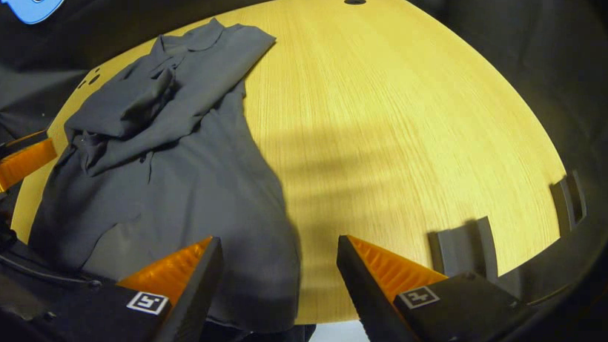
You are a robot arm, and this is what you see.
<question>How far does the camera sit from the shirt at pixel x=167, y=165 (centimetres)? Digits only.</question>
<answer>25.4</answer>
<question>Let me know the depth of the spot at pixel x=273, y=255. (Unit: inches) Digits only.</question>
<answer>7.4</answer>
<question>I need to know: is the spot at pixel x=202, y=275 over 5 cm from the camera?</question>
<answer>Yes</answer>
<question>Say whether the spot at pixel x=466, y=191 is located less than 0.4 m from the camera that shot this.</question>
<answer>Yes</answer>
